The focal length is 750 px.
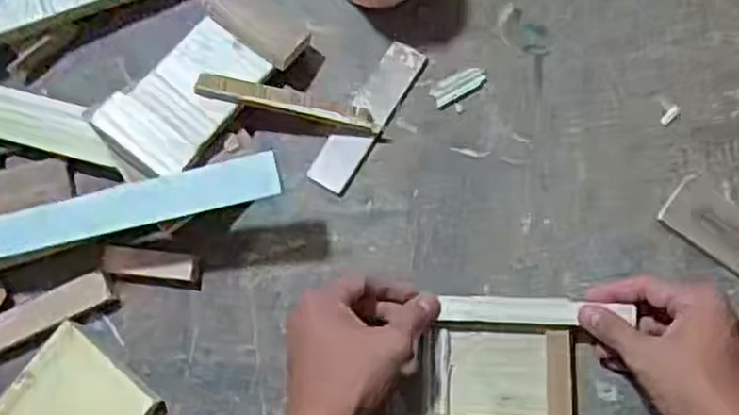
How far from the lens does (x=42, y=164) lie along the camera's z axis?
2.043 ft

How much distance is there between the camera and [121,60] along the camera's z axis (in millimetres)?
637

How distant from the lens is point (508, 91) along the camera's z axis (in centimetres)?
60.4

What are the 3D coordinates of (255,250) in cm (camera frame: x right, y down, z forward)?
(-9.2, 3.5, 60.2)

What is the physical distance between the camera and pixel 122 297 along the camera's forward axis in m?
0.597

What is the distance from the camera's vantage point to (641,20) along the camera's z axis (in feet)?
1.990

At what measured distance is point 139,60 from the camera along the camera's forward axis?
639 mm

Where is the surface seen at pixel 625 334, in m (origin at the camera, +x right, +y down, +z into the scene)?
(0.174, 0.086, 0.507)

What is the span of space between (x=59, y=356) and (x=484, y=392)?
0.327m

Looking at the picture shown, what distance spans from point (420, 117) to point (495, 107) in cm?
6.1

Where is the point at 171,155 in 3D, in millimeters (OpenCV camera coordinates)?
(-147, -39, 554)

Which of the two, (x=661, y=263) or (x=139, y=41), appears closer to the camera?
(x=661, y=263)

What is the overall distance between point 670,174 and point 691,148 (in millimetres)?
26

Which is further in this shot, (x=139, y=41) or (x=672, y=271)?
(x=139, y=41)

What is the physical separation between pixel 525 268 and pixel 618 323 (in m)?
0.087

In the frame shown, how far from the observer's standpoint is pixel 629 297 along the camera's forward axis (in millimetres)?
529

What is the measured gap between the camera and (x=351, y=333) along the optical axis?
0.497 metres

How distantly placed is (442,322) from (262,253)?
6.11 inches

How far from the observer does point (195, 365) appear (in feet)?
1.936

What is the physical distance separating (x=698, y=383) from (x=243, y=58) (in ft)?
1.310
